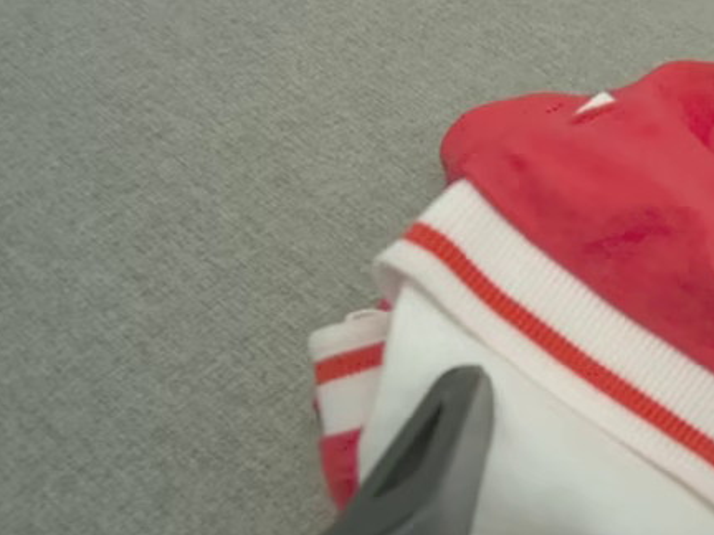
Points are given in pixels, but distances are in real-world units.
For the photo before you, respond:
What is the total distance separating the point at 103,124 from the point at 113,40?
0.043 metres

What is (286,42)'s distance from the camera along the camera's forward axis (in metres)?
0.293

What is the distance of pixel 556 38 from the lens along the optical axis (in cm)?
30.4

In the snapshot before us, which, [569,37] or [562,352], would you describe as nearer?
[562,352]

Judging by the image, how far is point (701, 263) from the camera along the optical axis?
10.8 centimetres

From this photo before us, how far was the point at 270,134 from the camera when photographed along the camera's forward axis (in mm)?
259

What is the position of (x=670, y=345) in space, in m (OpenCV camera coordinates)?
(0.043, 0.011, 0.109)

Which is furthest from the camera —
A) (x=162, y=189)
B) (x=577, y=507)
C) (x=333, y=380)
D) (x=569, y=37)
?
(x=569, y=37)

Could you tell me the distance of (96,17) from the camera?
30.3cm

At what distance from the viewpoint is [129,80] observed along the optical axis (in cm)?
27.9

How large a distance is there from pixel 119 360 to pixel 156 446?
2.5cm

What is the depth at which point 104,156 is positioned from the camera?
0.255 m

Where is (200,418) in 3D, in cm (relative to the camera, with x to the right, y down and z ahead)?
(-3.2, 3.3, 19.5)

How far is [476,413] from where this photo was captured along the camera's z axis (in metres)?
0.097

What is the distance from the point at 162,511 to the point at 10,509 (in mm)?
29

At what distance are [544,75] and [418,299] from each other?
0.194 metres

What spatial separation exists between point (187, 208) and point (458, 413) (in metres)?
0.156

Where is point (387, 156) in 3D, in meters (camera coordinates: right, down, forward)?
(0.010, -0.033, 0.253)

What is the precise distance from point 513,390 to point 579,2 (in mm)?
260

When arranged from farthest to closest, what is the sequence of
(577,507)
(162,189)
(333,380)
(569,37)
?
1. (569,37)
2. (162,189)
3. (333,380)
4. (577,507)

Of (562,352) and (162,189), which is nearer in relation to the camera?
(562,352)

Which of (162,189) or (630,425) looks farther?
(162,189)

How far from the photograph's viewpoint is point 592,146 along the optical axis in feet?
0.397
